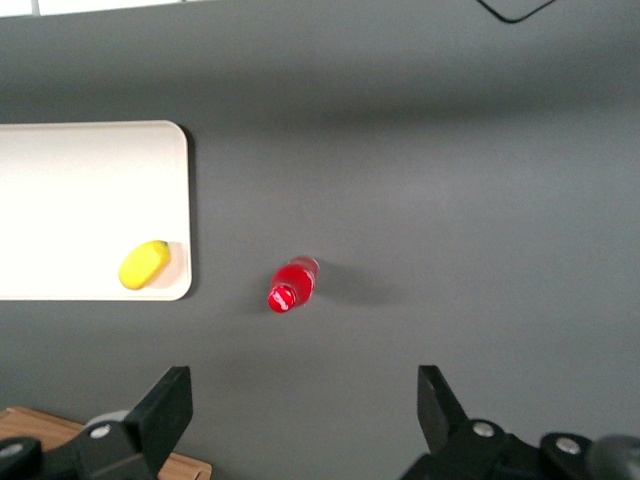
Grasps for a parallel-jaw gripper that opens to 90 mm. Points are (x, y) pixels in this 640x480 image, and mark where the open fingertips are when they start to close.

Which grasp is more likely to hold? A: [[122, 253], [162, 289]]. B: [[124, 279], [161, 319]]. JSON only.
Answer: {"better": "A", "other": "slips"}

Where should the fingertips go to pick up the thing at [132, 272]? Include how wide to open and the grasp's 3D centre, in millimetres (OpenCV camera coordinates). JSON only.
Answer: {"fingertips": [[132, 247], [164, 281]], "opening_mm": 69, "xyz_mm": [-261, 36, 568]}

